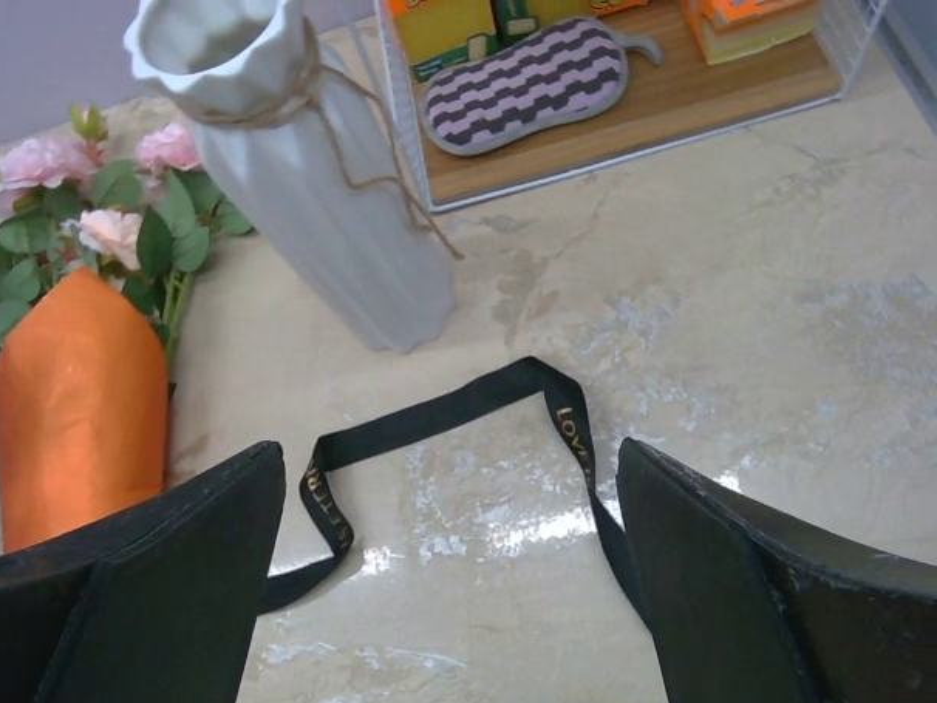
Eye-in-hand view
Question: Gust hitting the vase at 183,34 on its centre-facing side: would it move right or left in the photo?
Answer: left

Question: If you widened the canvas to add room next to the vase at 183,34 on the side away from the black ribbon at 340,448, which edge would you extend, left or right?
Answer: left

Question: In the OpenGL convention, where the camera looks down the negative z axis, which object has a z value nearer to zero, the black ribbon at 340,448 or the vase at 183,34?
Answer: the vase

Question: If a flash went off at the camera, which object would its light reach last, the black ribbon at 340,448 or the vase at 183,34?
Answer: the black ribbon

Question: Going from the bottom of the image toward the top, which do you get to later: the vase at 183,34 or the black ribbon at 340,448?
Answer: the vase

